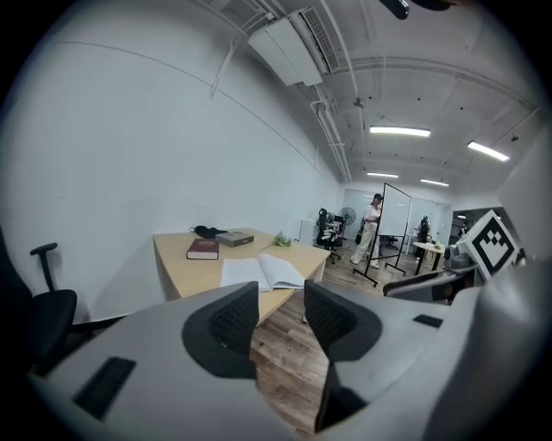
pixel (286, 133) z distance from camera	191 centimeters.
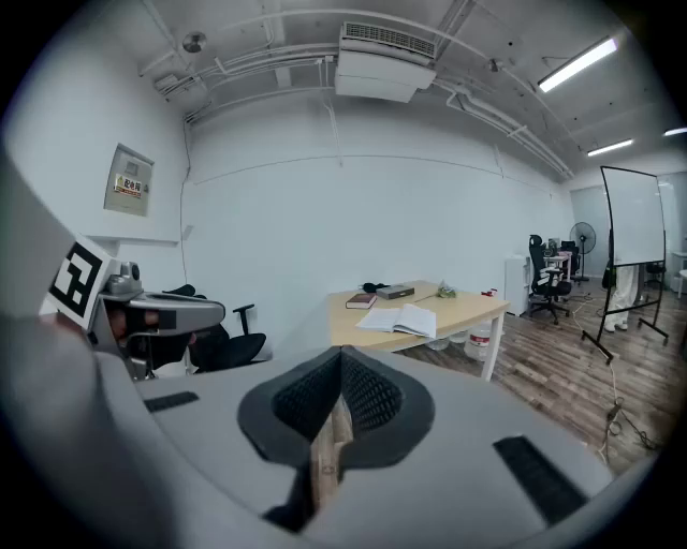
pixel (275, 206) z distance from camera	145 centimeters.
